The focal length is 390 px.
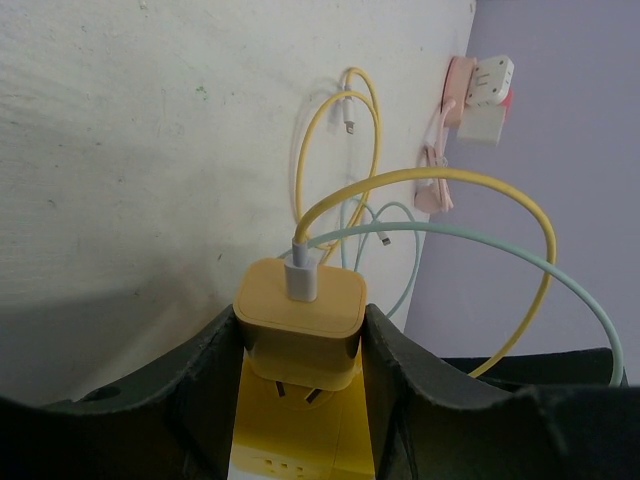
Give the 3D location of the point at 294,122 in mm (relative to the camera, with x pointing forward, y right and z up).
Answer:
(207, -17, 64)

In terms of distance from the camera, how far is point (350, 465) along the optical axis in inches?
5.20

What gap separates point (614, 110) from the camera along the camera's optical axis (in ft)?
2.036

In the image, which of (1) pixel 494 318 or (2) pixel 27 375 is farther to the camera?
(1) pixel 494 318

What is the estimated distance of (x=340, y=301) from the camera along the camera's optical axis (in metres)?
0.124

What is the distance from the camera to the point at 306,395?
0.147m

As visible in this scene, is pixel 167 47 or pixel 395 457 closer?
pixel 395 457

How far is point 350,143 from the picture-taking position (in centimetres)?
28.3

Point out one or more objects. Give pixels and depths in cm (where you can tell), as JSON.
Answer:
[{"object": "yellow socket", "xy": [300, 440], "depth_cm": 13.6}, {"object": "white connector", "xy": [302, 281], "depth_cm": 12.0}, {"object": "table", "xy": [120, 150], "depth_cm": 11.9}, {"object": "yellow cable", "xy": [429, 174]}]

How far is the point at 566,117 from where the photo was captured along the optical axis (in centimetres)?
64.7

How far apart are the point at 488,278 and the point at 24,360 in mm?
708

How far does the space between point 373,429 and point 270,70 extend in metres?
0.154

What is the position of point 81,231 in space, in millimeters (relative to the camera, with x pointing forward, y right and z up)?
(114, -72, 3)

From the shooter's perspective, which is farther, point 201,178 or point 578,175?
point 578,175

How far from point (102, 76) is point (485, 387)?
0.124 m

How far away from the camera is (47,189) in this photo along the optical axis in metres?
0.102

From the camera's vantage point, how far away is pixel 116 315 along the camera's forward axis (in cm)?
13.1

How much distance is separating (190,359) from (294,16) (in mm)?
166
